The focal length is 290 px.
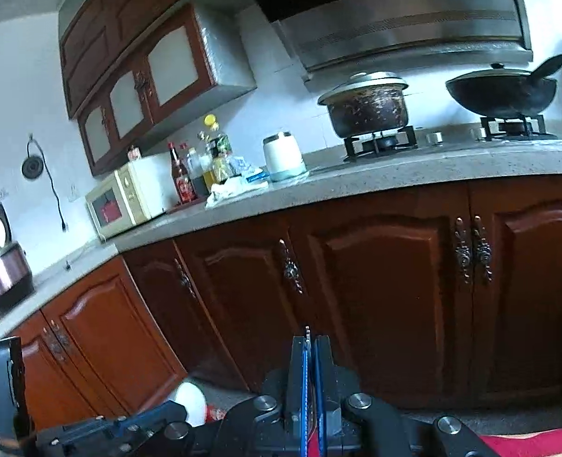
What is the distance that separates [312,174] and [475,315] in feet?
1.652

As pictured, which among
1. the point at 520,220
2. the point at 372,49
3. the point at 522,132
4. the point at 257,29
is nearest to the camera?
the point at 520,220

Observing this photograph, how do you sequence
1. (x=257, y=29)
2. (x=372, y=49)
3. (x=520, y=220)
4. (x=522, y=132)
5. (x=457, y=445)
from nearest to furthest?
(x=457, y=445), (x=520, y=220), (x=522, y=132), (x=372, y=49), (x=257, y=29)

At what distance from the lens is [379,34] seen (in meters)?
0.795

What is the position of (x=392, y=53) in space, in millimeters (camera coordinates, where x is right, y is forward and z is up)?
(376, 833, 649)

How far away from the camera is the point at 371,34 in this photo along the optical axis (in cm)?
80.3

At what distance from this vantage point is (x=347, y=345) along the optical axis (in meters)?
0.716

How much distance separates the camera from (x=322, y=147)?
1.135 meters

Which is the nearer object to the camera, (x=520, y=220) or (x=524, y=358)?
(x=520, y=220)

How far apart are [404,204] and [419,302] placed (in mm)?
233

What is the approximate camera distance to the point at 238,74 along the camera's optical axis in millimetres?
1047

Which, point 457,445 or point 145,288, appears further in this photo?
point 145,288

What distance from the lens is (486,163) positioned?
40.1 centimetres

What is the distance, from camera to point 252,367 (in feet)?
3.144

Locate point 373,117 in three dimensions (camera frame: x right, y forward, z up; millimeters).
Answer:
(220, 646, 283)

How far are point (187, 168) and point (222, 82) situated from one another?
38.9 centimetres

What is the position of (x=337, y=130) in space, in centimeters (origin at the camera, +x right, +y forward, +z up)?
(15.1, 75.6, 27.6)

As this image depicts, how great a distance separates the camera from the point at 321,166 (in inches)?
30.97

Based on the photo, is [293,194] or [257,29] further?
[257,29]

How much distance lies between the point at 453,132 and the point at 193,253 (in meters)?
0.985

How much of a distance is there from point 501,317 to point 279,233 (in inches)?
22.31

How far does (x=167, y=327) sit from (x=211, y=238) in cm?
59.4

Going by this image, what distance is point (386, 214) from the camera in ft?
1.792
